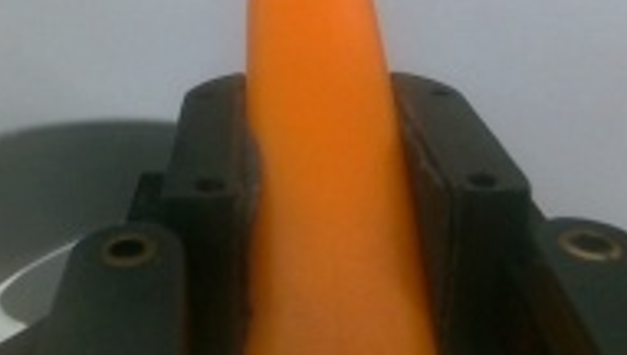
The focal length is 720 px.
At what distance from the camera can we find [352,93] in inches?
4.18

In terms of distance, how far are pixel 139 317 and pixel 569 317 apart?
1.46 inches

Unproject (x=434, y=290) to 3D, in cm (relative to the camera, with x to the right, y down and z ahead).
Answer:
(1.4, 1.3, 8.5)

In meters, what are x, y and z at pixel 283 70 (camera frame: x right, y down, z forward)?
(-0.005, -0.017, 0.113)

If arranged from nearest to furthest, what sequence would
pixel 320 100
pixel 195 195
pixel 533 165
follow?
pixel 195 195 → pixel 320 100 → pixel 533 165

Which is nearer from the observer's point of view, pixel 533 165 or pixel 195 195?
pixel 195 195

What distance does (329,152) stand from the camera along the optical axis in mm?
95

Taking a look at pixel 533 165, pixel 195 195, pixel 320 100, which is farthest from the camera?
pixel 533 165

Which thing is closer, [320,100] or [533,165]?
[320,100]

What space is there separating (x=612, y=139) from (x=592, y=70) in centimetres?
3.3

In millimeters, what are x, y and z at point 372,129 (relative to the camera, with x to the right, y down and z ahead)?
(8, -7, 100)

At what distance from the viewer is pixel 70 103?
0.24 meters

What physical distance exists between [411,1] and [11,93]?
0.16 metres

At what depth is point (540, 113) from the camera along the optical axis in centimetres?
24.1

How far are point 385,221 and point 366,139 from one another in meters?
0.01

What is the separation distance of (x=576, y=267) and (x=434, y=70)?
0.625 feet

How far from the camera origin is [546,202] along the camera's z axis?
21.7cm

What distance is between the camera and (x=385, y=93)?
10.9 cm

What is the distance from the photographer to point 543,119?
0.24 meters

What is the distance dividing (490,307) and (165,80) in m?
0.19

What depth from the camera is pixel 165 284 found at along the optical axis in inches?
2.62

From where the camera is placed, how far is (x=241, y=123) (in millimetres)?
99

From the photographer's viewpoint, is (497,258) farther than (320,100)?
No
